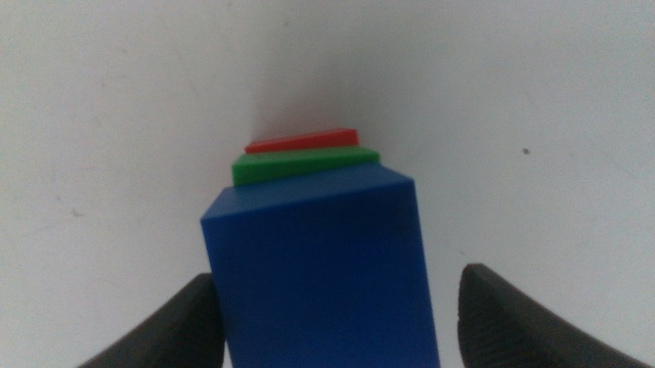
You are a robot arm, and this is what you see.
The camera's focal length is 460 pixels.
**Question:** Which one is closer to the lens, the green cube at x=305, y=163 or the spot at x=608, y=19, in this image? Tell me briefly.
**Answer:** That's the green cube at x=305, y=163.

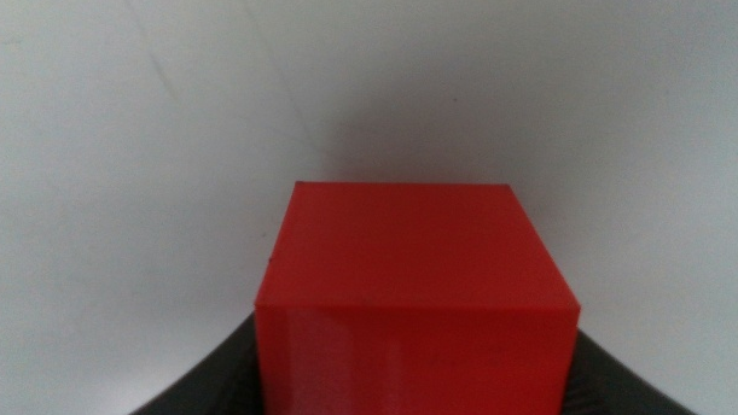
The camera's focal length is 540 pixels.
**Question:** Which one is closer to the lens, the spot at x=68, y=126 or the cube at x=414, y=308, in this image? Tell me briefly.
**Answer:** That's the cube at x=414, y=308.

